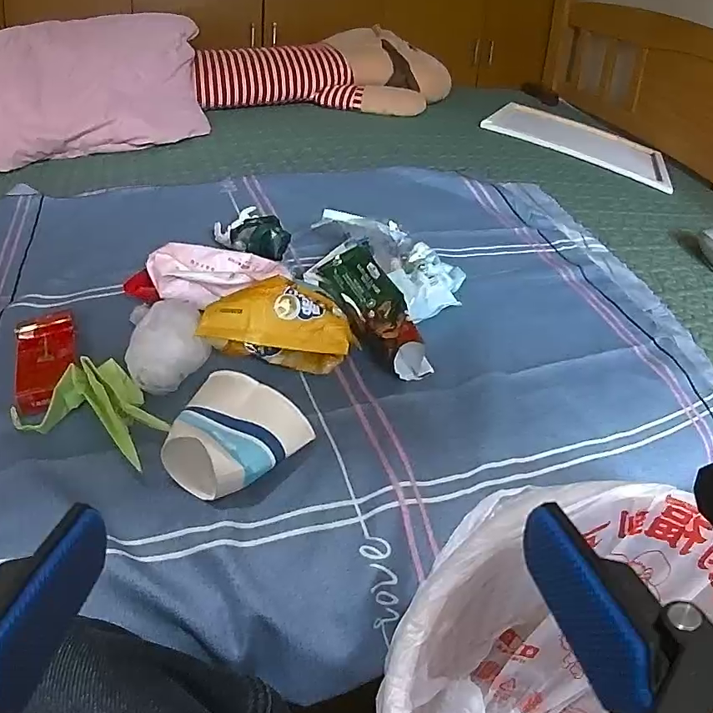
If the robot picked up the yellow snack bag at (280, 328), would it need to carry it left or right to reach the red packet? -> Left.
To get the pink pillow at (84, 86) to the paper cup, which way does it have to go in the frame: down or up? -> Down.
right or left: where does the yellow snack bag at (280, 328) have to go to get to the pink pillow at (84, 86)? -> Left.
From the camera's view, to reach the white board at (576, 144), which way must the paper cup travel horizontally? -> Right.
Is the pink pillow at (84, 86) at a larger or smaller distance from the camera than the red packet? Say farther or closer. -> Farther.
